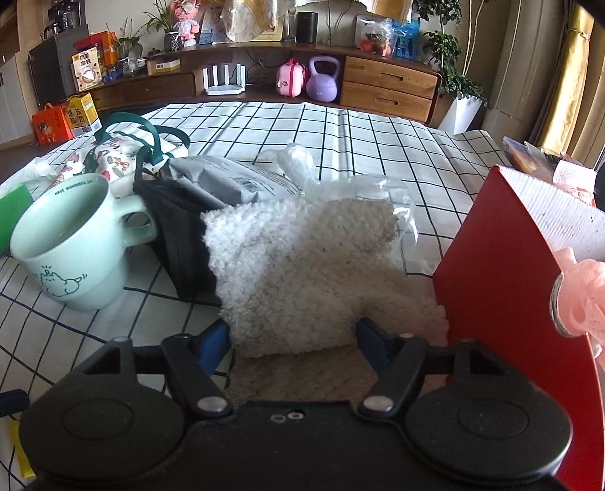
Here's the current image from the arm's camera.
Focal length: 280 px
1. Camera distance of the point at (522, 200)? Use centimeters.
14.4
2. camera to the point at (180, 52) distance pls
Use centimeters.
124.3
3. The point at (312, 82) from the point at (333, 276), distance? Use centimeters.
149.9
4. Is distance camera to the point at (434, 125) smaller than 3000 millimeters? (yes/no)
Yes
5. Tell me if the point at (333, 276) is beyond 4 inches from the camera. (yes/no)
Yes
